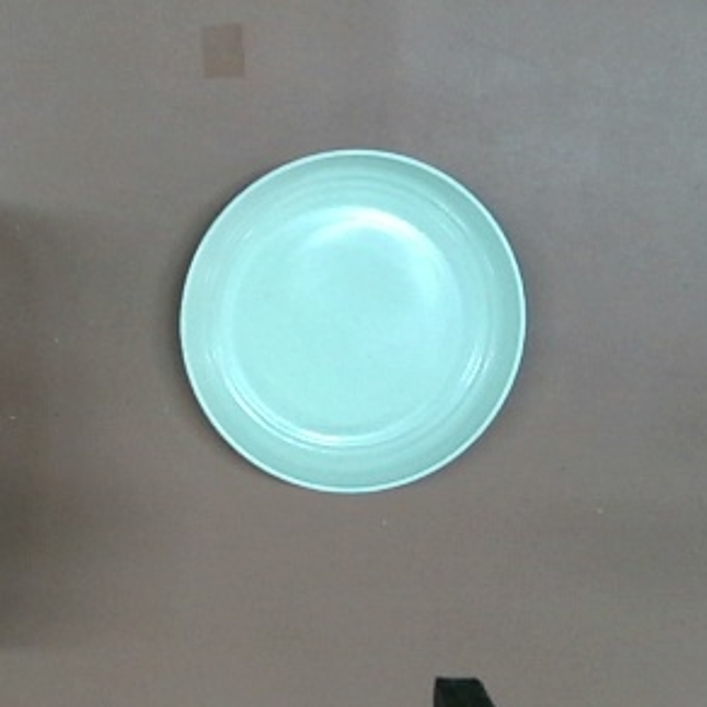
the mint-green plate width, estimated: 20.0 centimeters.
